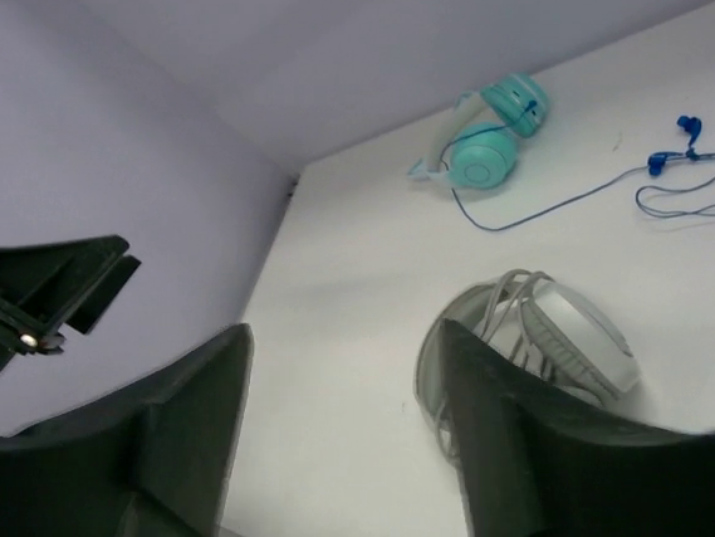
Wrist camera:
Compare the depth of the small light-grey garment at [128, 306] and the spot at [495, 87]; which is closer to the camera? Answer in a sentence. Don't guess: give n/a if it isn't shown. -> n/a
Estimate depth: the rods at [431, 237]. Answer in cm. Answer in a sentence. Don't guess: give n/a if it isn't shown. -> n/a
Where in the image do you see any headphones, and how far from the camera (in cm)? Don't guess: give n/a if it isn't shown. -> [548, 328], 39.8 cm
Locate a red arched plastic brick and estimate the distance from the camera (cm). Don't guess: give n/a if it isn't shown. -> n/a
